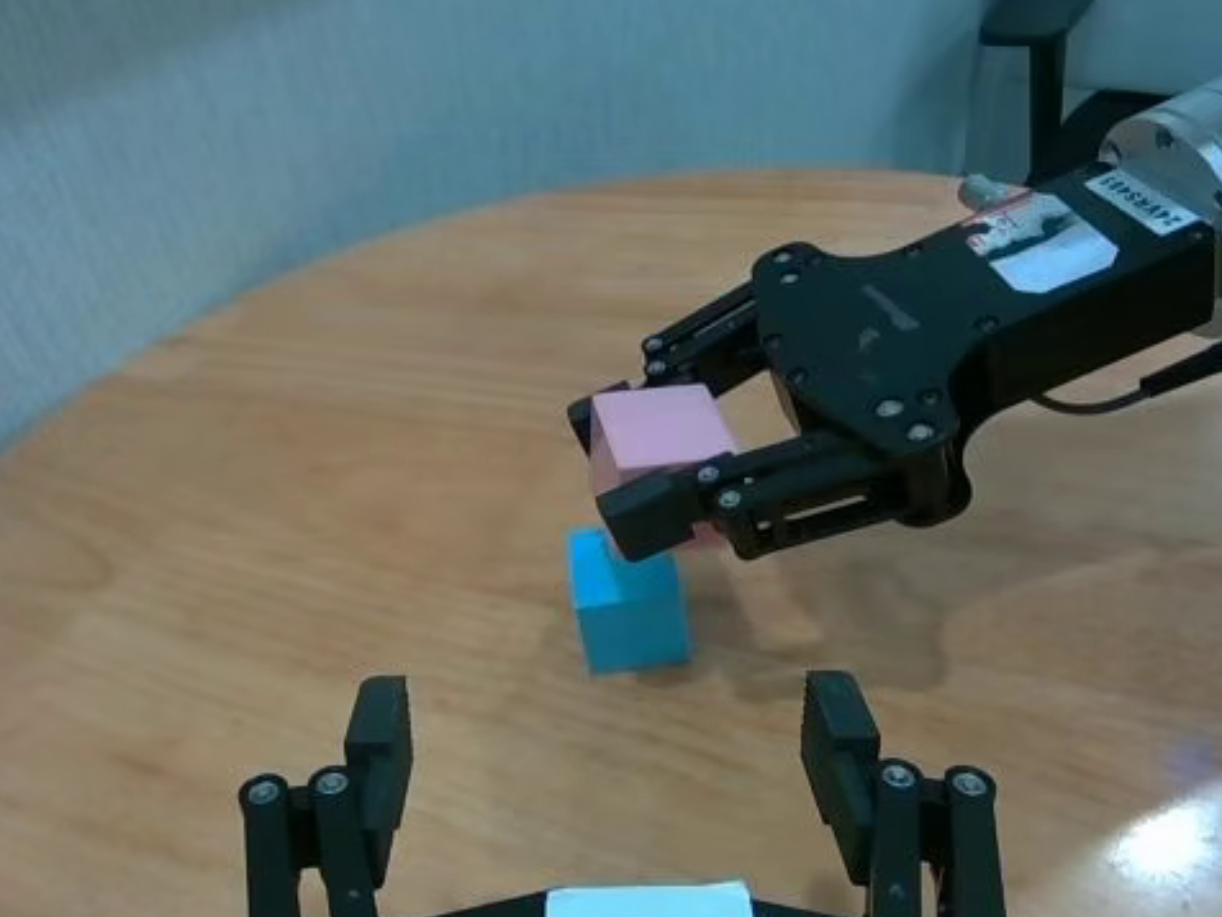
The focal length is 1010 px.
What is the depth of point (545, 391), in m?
0.407
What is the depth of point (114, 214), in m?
0.461
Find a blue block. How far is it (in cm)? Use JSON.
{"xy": [632, 602], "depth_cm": 27.5}
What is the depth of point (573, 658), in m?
0.300
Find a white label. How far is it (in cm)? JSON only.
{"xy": [1138, 199], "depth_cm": 23.6}
